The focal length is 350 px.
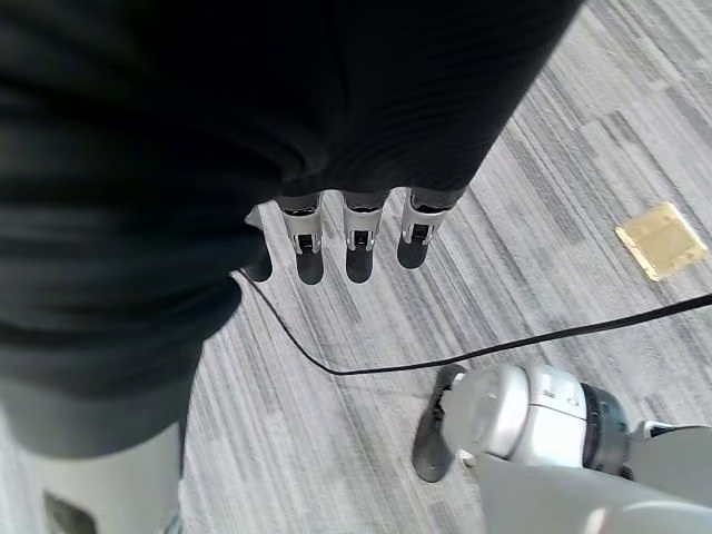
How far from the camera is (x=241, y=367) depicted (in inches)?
25.15

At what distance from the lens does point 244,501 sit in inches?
24.42

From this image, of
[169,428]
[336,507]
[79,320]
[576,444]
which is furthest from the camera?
[336,507]

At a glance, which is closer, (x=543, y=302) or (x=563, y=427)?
(x=563, y=427)

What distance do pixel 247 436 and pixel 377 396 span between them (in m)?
0.242

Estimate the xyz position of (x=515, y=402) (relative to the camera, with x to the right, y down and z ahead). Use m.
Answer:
(0.132, 0.088, 0.263)

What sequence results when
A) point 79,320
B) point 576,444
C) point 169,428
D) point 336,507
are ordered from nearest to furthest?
point 79,320 → point 169,428 → point 576,444 → point 336,507

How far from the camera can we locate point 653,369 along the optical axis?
599 mm

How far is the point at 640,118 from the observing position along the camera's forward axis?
66.1 centimetres

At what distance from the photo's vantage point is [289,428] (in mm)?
624

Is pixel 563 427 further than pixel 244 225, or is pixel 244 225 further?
pixel 563 427

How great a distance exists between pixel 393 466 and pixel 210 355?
38.0cm

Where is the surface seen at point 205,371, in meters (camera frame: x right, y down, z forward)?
(-0.245, 0.159, 0.642)

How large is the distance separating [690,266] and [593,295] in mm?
182

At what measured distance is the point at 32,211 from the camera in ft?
0.152

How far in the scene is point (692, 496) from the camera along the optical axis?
0.250 meters

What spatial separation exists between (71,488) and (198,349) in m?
0.033

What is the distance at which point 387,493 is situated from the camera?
60.8 cm

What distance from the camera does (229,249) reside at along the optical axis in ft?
0.216

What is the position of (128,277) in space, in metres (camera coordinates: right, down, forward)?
(-0.032, -0.001, 0.053)

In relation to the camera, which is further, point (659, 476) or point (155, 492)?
point (659, 476)

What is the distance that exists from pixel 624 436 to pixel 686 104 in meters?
0.759

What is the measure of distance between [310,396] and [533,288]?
1.456 feet
